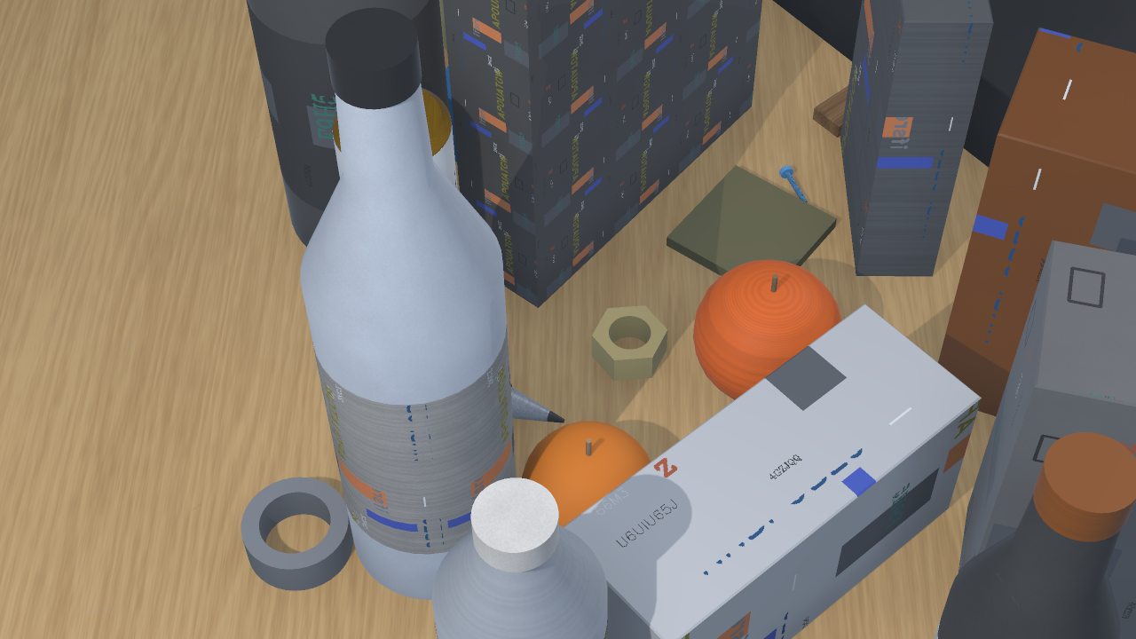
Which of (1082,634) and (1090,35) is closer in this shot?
(1082,634)

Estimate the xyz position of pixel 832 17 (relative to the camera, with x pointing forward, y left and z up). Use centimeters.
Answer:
(98.3, -14.8, 16.9)

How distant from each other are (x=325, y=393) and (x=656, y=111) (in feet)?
0.866

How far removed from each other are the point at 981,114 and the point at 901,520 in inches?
10.13

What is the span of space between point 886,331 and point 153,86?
17.86 inches

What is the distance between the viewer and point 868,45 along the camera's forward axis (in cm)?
85.4

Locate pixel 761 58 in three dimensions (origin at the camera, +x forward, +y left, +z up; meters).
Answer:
(0.993, -0.110, 0.148)

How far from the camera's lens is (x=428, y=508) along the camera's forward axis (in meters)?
0.721

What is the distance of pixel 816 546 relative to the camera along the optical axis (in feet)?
2.333

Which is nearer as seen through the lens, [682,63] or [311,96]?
[311,96]

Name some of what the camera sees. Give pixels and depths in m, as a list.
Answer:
- box (784, 492): 0.709 m

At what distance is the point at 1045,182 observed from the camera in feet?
2.341

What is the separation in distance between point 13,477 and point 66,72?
273 millimetres

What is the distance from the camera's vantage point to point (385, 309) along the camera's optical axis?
62.7 cm

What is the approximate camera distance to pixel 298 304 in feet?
2.906

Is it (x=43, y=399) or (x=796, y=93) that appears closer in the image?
(x=43, y=399)

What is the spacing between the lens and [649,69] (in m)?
0.844

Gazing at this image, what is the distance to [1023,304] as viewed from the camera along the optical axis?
2.534ft
